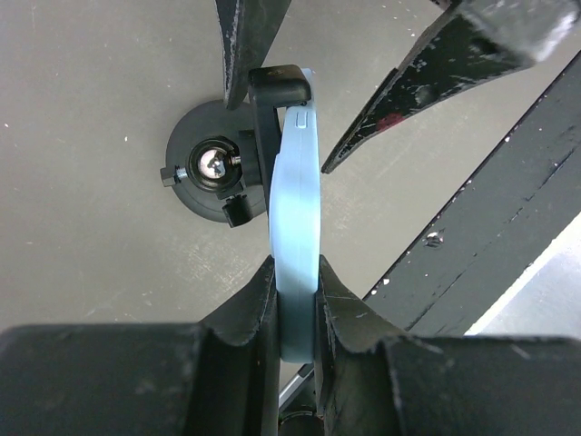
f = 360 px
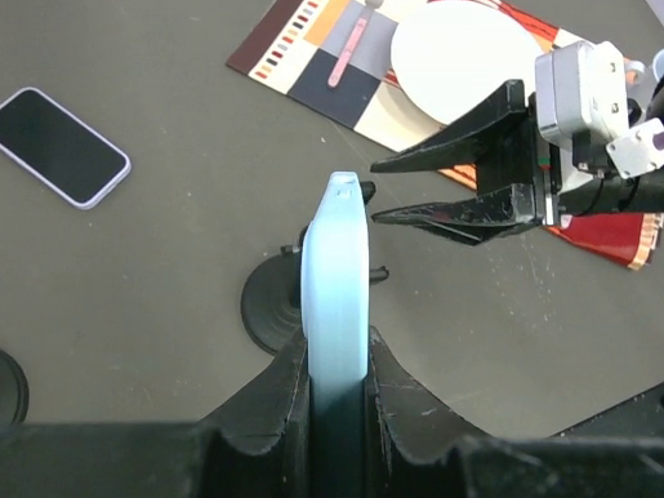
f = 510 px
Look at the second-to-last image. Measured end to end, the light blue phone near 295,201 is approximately 9 centimeters.
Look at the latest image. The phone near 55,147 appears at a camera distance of 53 centimeters.
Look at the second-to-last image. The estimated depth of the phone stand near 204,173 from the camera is 16 centimeters.
